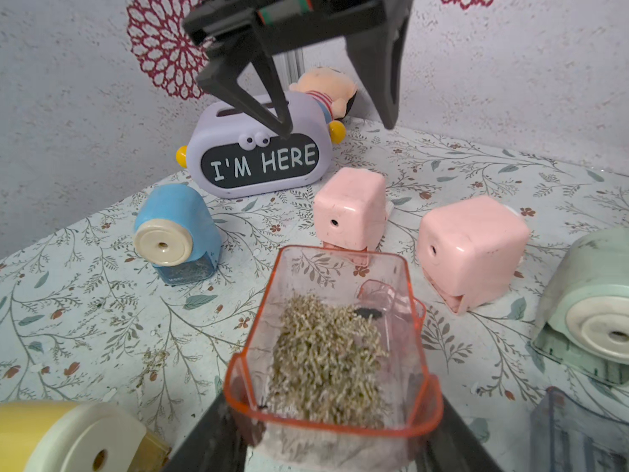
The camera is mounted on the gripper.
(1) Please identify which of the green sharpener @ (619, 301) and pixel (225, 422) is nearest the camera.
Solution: pixel (225, 422)
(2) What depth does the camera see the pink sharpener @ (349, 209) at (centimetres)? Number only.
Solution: 24.9
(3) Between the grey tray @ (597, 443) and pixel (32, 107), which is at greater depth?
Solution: pixel (32, 107)
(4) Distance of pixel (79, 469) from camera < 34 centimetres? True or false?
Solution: true
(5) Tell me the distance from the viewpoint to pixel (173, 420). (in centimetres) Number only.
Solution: 21.9
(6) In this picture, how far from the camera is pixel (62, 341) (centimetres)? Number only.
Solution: 28.5
